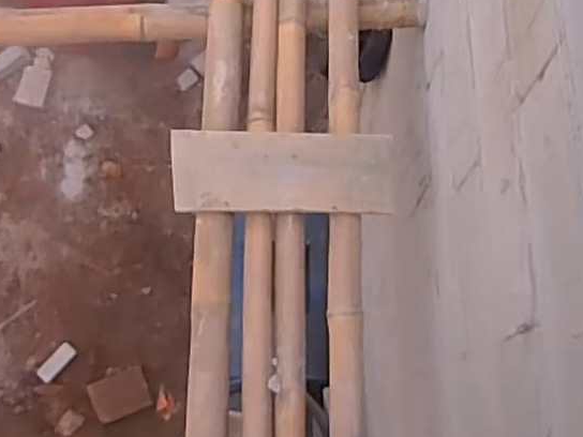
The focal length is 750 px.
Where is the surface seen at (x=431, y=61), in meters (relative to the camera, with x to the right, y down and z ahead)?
(0.304, -0.341, 1.630)

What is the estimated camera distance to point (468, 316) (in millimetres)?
1304

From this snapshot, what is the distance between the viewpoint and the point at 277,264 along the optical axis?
147.9 centimetres

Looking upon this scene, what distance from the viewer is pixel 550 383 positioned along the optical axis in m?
0.915

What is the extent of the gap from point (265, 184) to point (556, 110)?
0.707 meters

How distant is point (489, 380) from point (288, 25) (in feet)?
2.761

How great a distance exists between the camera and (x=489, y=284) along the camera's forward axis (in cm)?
118.7

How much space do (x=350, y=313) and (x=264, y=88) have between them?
495 mm

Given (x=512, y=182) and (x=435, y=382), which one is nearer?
(x=512, y=182)

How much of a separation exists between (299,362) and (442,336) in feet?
1.001

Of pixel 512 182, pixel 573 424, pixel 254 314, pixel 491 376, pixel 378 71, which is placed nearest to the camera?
pixel 573 424

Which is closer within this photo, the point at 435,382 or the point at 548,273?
the point at 548,273

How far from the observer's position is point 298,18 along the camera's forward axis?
5.267 feet

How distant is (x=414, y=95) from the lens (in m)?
1.777

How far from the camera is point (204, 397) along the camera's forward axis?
138.5 cm

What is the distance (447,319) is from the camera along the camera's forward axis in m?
1.475

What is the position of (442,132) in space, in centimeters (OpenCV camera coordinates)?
(30.5, -17.5, 152.7)

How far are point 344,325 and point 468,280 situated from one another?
274 millimetres

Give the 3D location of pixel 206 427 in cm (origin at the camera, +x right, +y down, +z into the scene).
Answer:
(-15.4, 37.8, 136.9)

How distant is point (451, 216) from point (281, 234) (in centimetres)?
32.9

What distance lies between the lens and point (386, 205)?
1.492 m

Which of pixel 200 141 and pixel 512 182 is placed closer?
pixel 512 182

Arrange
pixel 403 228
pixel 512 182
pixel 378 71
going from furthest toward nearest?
pixel 378 71
pixel 403 228
pixel 512 182
